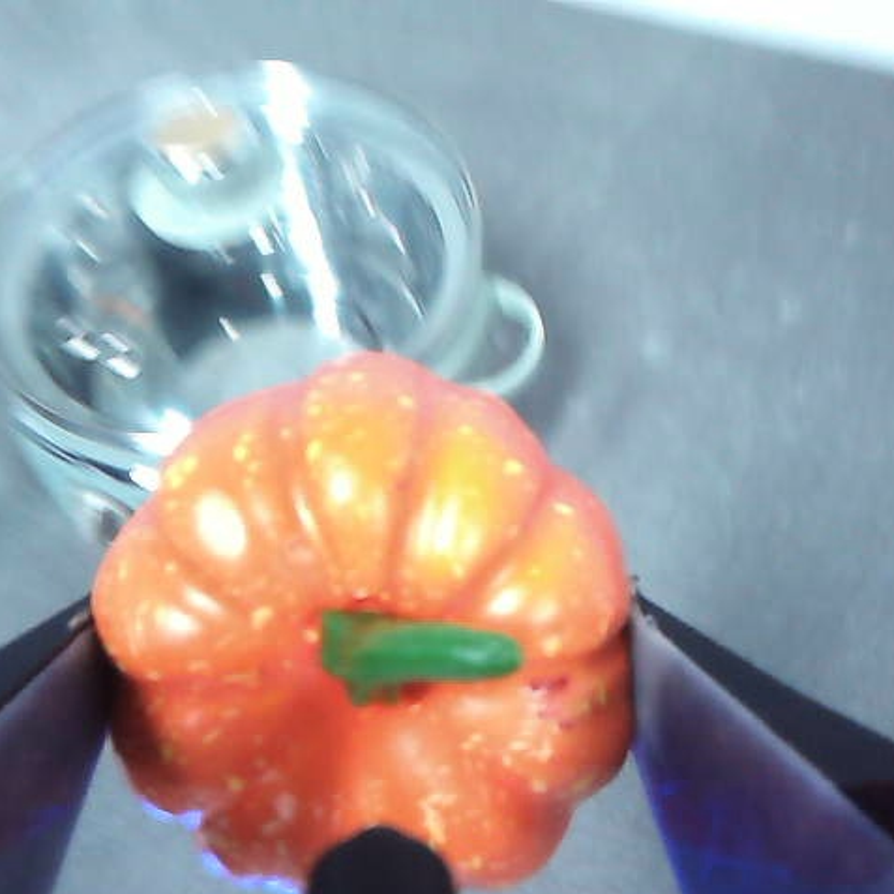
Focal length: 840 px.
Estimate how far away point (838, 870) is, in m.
0.087
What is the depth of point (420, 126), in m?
0.433
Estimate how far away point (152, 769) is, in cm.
12.2
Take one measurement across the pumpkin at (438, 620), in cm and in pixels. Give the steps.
Actual span ~ 7.6 cm
Edges: (94, 620), (626, 620)
Span in the image = 626 - 94 = 532 px
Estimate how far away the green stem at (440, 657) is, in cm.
10.8
